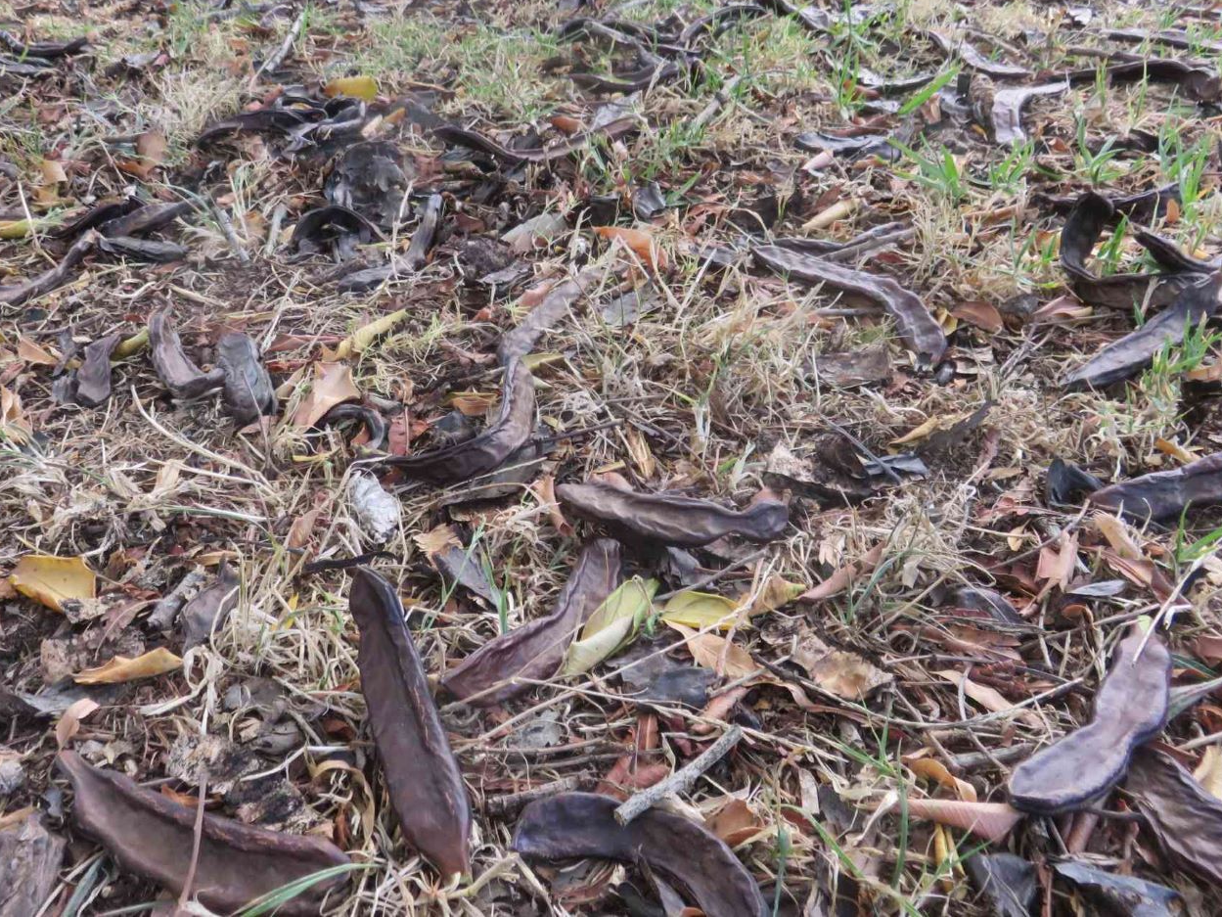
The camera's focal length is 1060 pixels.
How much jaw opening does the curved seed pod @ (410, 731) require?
28 mm
